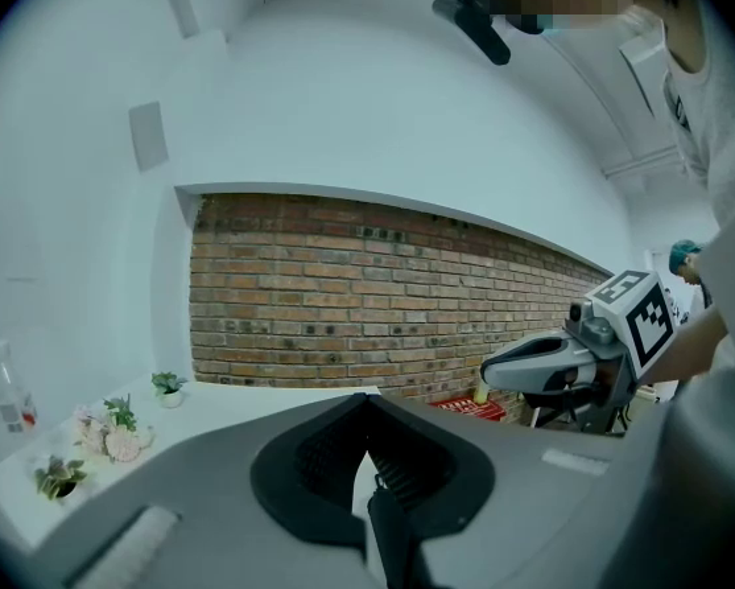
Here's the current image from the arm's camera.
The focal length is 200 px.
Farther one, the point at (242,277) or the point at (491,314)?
the point at (491,314)
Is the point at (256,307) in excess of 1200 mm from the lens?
no
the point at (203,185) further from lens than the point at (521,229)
no
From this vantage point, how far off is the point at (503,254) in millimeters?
1006 mm
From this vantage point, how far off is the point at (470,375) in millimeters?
955 mm
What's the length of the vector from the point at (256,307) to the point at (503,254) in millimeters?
1277 mm
